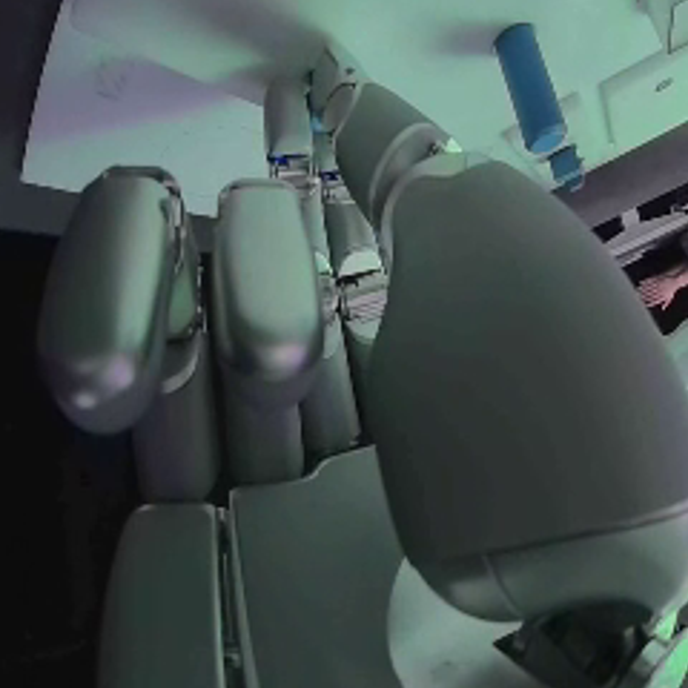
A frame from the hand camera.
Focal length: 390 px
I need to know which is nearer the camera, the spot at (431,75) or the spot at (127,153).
spot at (431,75)
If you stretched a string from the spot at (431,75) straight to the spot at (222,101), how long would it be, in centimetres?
9
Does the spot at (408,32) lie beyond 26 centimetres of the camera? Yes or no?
No.
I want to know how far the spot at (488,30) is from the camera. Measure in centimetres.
11
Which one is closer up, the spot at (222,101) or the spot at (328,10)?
spot at (328,10)
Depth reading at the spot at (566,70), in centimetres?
15
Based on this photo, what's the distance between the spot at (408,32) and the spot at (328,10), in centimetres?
3
